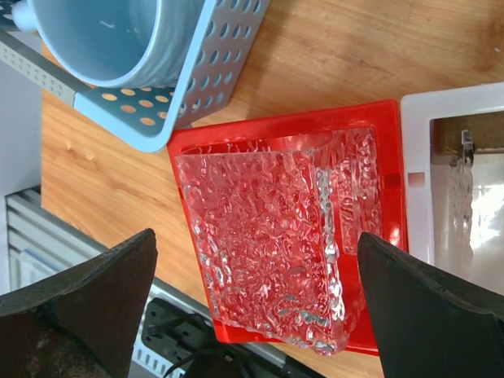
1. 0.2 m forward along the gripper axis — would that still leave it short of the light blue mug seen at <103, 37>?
no
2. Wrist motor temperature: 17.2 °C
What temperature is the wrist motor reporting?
17.2 °C
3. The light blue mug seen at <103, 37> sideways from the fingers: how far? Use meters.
0.097 m to the left
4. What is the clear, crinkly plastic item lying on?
a red tray
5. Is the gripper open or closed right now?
open
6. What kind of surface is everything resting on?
a wooden surface
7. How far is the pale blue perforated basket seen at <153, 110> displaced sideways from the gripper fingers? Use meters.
0.064 m to the left
